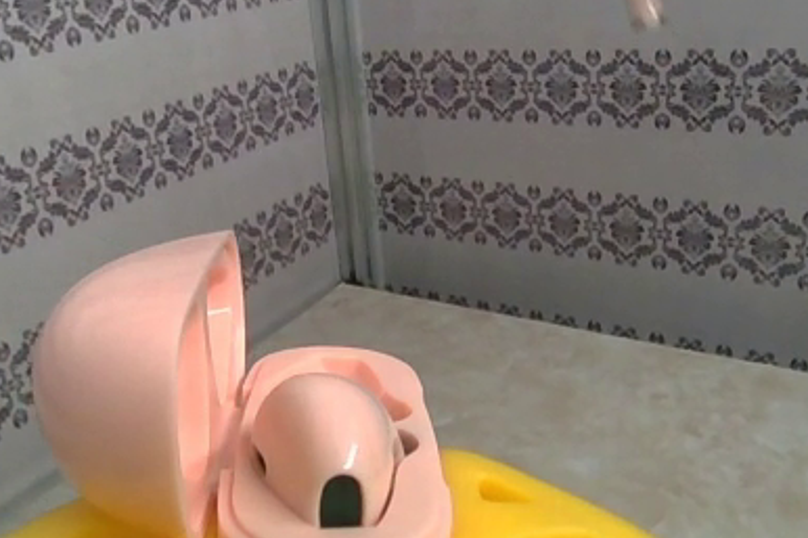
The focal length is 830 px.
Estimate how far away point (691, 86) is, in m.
0.685
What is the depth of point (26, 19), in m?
0.595
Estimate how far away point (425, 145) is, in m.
0.860
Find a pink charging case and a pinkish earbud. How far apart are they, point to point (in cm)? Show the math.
Pink charging case: pixel (149, 402), depth ≈ 6.3 cm
Pinkish earbud: pixel (325, 436), depth ≈ 6.7 cm
Difference in the image plane ≈ 1.4 cm
Depth difference = 6.7 - 6.3 = 0.4 cm
Straight-line distance = sqrt(difference in the image plane^2 + depth difference^2) = sqrt(1.4^2 + 0.4^2) = 1.5 cm
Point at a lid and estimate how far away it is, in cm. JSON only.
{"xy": [139, 352], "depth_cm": 6.5}
